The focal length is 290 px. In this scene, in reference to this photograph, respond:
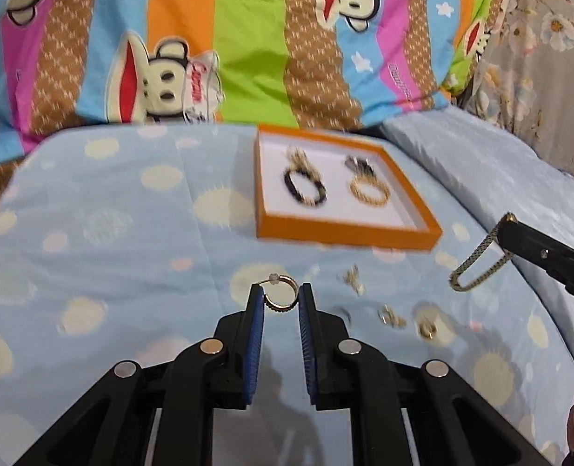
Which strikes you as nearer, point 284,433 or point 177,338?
point 284,433

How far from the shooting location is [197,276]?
222 mm

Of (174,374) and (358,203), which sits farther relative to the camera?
(358,203)

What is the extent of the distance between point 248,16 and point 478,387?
0.661m

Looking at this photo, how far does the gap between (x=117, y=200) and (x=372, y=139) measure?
0.472m

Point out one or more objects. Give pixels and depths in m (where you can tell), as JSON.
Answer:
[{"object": "watch band", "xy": [480, 262]}, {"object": "orange tray", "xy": [345, 234], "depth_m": 0.273}, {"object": "gold hoop earring", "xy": [280, 297]}]

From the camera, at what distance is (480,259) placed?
327mm

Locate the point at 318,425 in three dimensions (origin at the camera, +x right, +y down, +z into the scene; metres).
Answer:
(0.022, 0.129, 0.158)

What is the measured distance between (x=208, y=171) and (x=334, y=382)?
0.299 meters

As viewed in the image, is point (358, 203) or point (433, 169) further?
point (433, 169)

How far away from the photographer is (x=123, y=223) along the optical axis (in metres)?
0.238

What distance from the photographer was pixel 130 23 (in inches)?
12.78

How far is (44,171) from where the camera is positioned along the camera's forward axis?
253 mm

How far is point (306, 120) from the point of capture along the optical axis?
1.775ft

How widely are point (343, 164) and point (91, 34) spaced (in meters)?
0.504

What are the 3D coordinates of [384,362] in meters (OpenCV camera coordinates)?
(0.028, 0.037, 0.072)

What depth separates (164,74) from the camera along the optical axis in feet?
1.296

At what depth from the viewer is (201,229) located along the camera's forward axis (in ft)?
0.847
